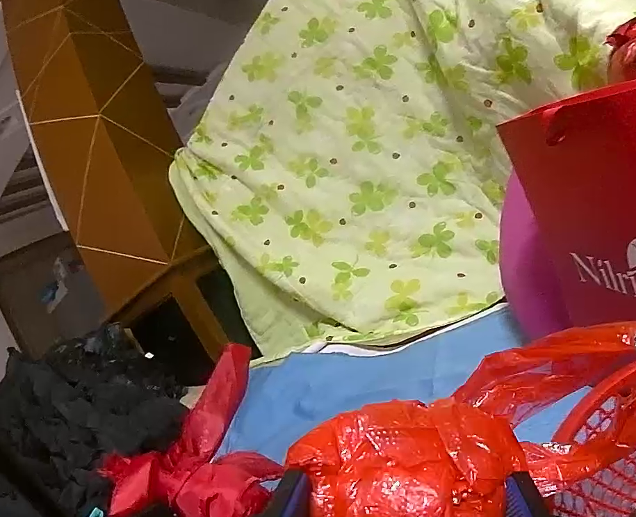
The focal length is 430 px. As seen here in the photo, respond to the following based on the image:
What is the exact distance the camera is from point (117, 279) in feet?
4.488

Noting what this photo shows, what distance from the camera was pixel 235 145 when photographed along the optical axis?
4.404ft

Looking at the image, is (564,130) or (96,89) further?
(96,89)

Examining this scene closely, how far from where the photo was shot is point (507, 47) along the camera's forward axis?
26.76 inches

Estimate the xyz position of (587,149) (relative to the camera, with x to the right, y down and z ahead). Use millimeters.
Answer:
(189, -92, 264)

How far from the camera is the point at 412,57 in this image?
1.070 metres

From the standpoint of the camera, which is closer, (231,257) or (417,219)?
(417,219)

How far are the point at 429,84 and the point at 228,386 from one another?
3.400 feet

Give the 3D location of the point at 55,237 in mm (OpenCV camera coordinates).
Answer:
(-3145, -449, 4442)

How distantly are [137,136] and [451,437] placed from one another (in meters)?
1.510

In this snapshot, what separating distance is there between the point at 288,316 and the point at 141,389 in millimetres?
513

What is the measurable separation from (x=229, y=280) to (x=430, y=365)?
882 mm

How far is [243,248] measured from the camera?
127.8 cm

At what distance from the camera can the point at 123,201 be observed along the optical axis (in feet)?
4.206

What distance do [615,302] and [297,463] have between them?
34.6cm

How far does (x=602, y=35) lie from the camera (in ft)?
1.499

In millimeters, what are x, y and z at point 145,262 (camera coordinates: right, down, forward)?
(-557, -12, 1307)

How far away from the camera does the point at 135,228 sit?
129.3cm

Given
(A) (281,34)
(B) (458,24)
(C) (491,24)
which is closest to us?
(C) (491,24)

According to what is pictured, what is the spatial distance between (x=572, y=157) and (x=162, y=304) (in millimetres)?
1270

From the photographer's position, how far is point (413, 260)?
1091 mm

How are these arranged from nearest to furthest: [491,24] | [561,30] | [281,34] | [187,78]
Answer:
[561,30], [491,24], [281,34], [187,78]
